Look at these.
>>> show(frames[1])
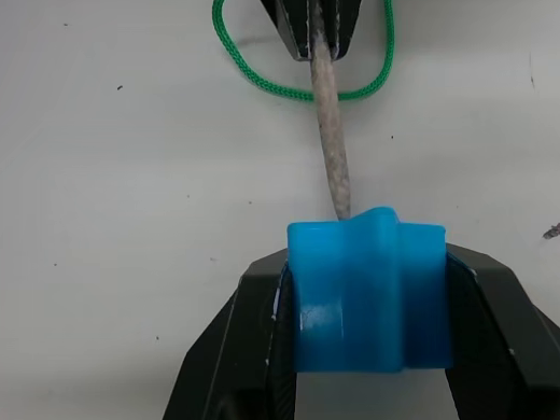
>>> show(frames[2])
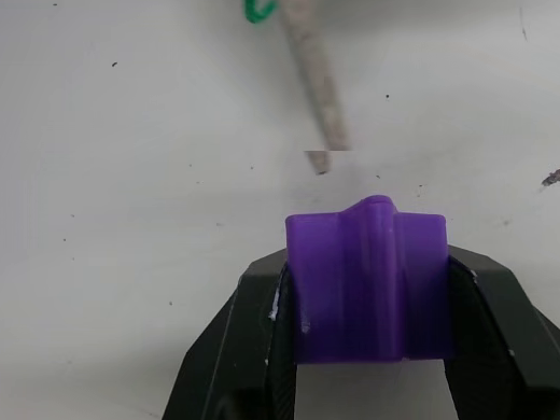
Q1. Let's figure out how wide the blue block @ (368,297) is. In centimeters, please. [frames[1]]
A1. 2.8 centimeters.

